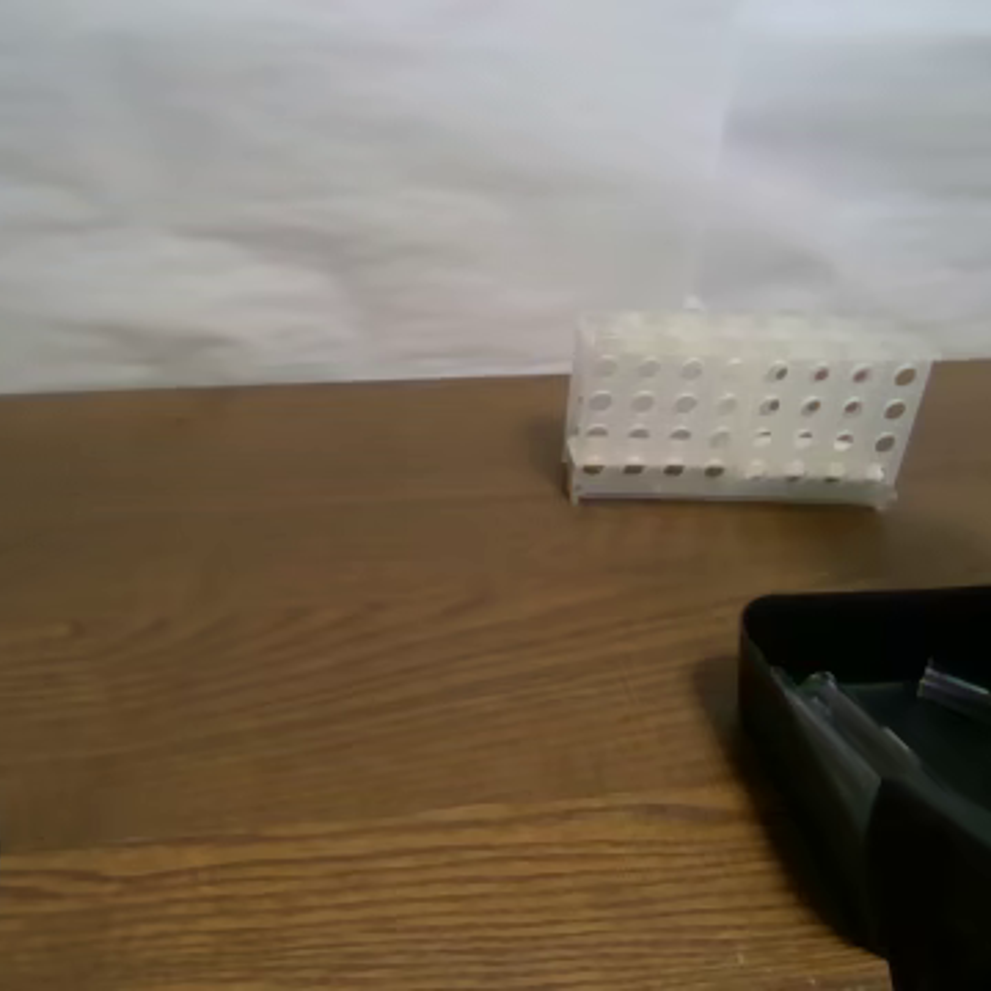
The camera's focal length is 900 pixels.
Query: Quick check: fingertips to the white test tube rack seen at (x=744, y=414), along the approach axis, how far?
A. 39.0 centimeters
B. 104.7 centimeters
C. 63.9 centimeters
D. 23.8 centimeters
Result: A
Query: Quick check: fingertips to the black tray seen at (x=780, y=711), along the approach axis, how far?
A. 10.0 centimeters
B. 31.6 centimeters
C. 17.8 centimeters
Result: C
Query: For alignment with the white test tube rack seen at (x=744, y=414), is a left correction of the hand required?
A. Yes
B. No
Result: B
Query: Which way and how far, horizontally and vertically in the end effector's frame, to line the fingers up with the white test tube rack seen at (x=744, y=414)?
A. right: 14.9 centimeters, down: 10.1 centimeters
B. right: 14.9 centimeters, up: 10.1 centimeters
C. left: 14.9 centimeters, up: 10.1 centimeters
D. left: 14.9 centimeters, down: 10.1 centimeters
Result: A
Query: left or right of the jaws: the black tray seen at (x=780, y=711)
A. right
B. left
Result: A
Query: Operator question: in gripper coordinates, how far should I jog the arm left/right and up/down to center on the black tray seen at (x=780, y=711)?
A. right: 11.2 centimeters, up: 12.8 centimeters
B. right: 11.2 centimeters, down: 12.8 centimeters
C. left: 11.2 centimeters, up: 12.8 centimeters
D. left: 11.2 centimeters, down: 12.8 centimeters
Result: B
